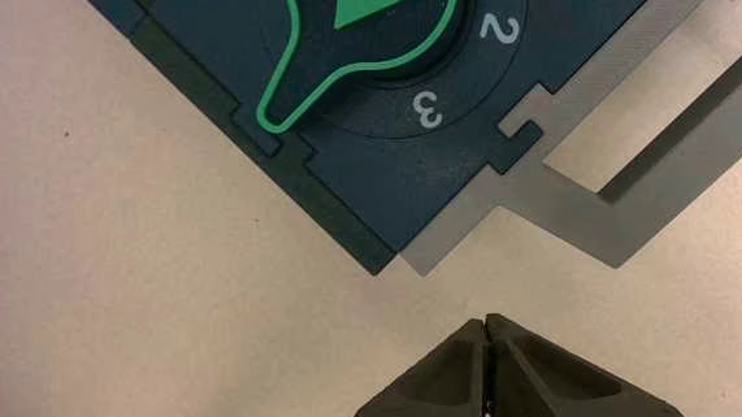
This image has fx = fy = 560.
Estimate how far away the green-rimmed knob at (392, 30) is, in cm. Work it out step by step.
Actual size ≈ 3.8 cm
Opposite edges: (291, 30), (454, 30)
Apparent size = 454 - 291 = 163 px
Depth = focal length · actual size / apparent size = 560 · 3.8 / 163 = 13.1 cm
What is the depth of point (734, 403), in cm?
24.7
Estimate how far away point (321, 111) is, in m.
0.148
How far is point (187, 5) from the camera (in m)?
0.152
